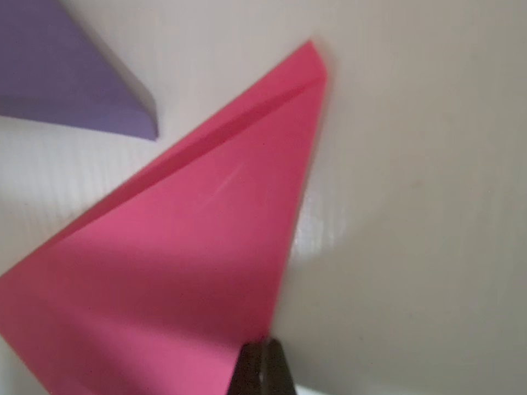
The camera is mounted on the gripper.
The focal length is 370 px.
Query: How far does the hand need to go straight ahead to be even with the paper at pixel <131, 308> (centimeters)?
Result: 1.4cm
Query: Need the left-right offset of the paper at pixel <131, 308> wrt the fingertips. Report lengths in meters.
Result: 0.037m left
